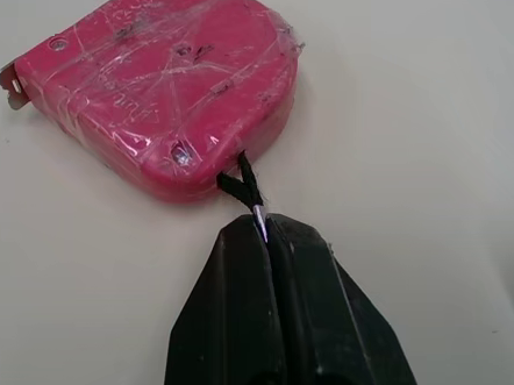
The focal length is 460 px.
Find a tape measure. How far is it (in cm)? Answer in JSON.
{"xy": [157, 92], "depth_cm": 10.8}
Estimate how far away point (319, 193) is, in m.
0.115
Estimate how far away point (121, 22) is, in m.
0.124
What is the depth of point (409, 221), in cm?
10.7
